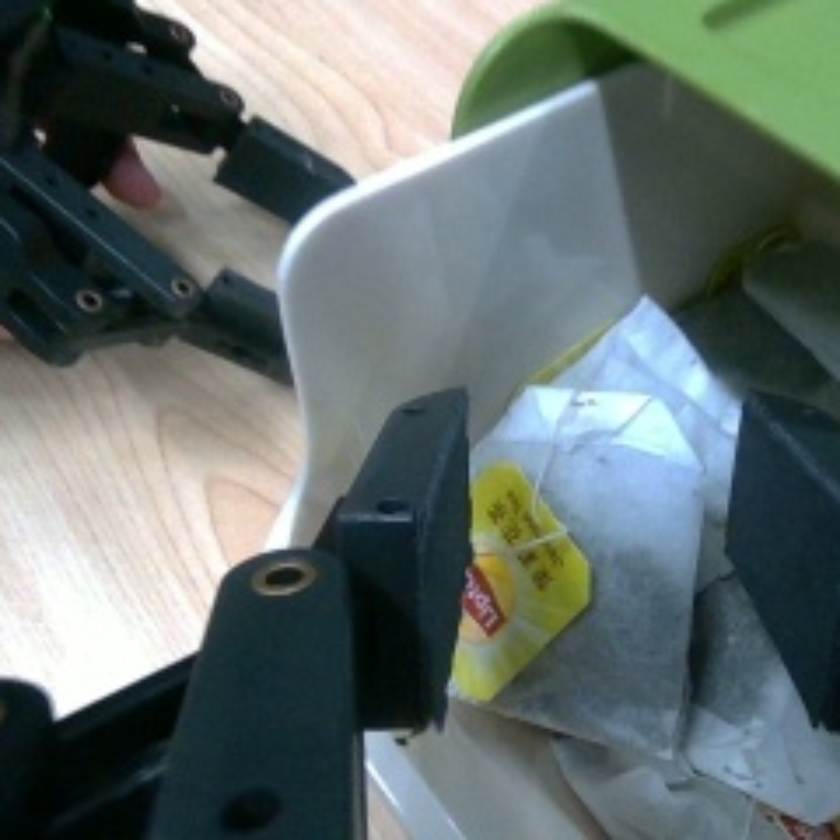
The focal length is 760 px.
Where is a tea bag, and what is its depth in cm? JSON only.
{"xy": [596, 446], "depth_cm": 11.8}
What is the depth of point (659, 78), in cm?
11.2
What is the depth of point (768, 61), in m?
0.10
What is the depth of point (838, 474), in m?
0.08
